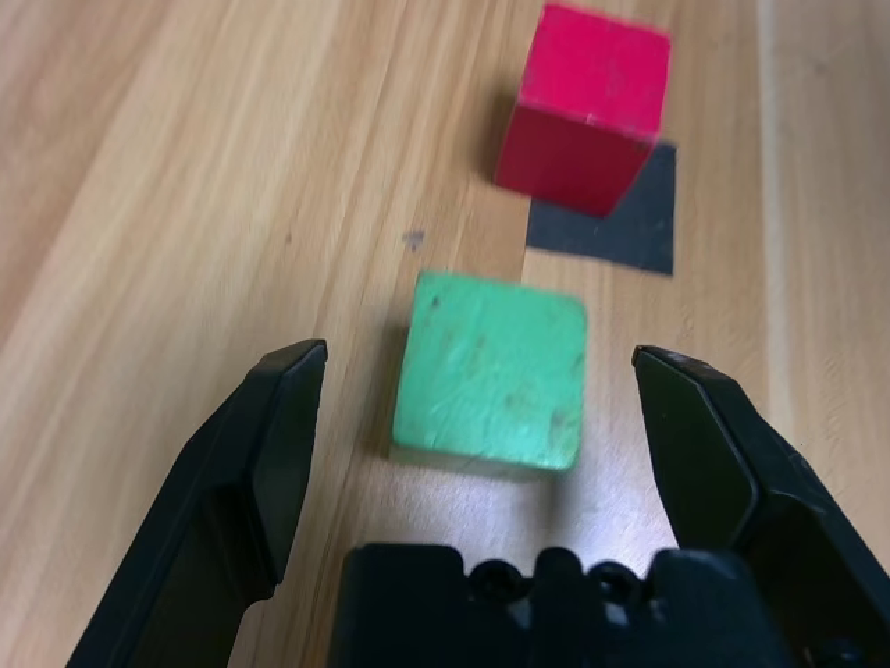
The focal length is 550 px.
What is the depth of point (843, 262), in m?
0.182
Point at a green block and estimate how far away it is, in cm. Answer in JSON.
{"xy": [490, 368], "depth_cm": 12.7}
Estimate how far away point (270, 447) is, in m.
0.089
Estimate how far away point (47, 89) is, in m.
0.183
